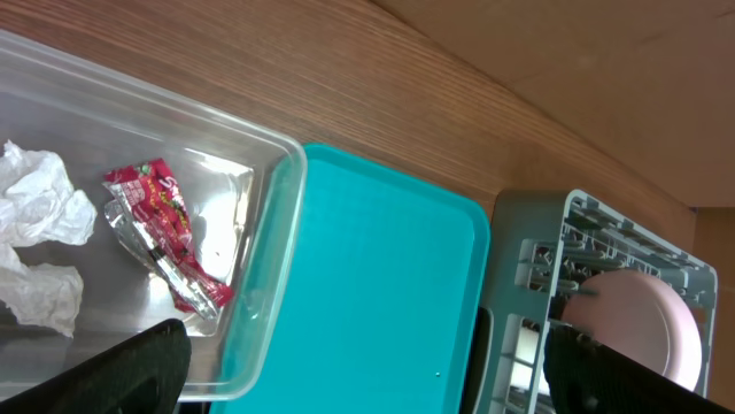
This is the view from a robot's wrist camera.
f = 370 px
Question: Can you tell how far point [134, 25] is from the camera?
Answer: About 0.316 m.

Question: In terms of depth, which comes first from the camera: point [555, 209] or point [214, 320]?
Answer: Point [214, 320].

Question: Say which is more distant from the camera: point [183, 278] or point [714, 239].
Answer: Point [714, 239].

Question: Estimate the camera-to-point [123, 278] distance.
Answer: About 0.303 m.

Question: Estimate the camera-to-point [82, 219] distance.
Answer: About 0.277 m.

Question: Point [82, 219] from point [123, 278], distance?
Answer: About 0.058 m.

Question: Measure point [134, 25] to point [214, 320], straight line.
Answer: About 0.265 m.

